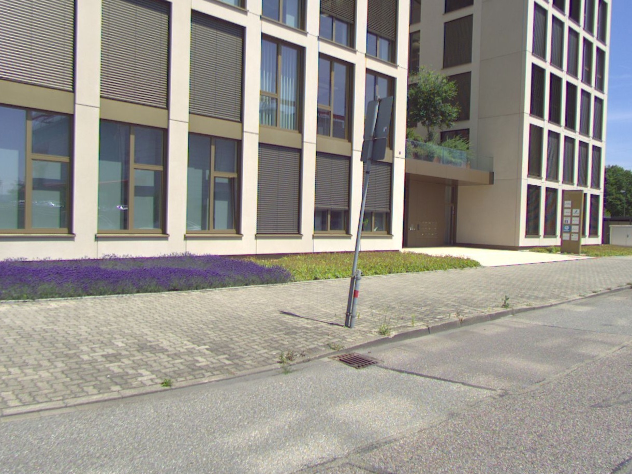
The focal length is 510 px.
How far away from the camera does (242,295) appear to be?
33.8 ft

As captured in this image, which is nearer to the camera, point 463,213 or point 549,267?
point 549,267

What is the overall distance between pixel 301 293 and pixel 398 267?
18.9ft

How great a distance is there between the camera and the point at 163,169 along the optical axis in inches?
578

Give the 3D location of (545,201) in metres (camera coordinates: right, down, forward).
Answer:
(14.22, -2.16, 33.25)

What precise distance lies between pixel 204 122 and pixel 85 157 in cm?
393

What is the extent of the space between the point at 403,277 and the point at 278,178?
18.8ft

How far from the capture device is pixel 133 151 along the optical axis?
47.2 ft

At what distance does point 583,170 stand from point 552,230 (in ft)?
19.6

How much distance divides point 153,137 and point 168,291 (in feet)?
19.9

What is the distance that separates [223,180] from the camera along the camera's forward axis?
1665 centimetres

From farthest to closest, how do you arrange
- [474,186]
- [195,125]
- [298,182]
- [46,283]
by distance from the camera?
[474,186] → [298,182] → [195,125] → [46,283]

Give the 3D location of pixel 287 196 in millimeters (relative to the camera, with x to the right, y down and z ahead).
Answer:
(-1047, -1387, 18159)

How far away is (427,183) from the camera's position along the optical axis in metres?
31.4

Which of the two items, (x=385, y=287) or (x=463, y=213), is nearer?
(x=385, y=287)

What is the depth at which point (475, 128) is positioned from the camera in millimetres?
33178

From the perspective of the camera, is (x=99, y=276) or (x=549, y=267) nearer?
(x=99, y=276)

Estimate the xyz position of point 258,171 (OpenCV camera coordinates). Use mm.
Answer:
(-1938, -2092, 16953)

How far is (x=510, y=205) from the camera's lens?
31633 mm

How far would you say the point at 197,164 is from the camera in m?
15.8

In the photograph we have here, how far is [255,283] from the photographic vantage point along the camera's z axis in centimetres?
1179

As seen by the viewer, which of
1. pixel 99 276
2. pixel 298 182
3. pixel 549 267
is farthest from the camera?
pixel 549 267

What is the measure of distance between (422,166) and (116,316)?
21.3 metres
